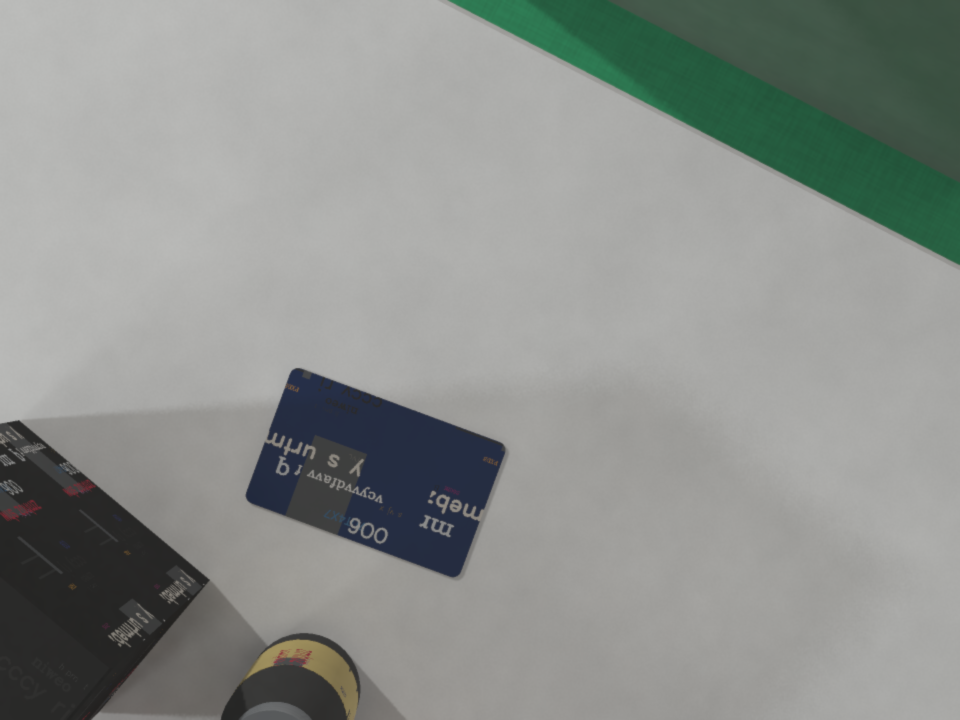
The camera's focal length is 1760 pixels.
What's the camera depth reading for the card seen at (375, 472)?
Somewhere near 659 mm.
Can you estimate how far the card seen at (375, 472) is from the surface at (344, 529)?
Somewhere around 24 mm.
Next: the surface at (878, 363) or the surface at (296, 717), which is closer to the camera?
The surface at (296, 717) is closest.
